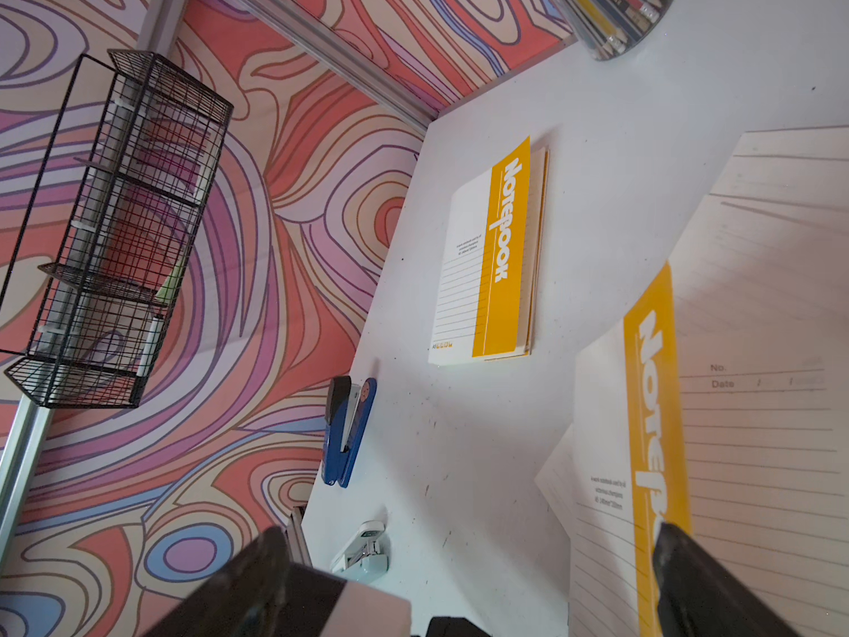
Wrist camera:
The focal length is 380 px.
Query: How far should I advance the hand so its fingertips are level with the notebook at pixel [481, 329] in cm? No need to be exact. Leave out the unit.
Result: 27
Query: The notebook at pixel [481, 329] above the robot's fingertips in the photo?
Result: Yes.
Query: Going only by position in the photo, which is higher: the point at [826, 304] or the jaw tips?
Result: The point at [826, 304].
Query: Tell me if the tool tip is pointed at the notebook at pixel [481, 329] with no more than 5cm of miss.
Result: No.
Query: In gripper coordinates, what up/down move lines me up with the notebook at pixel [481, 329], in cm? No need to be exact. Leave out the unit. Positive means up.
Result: -8
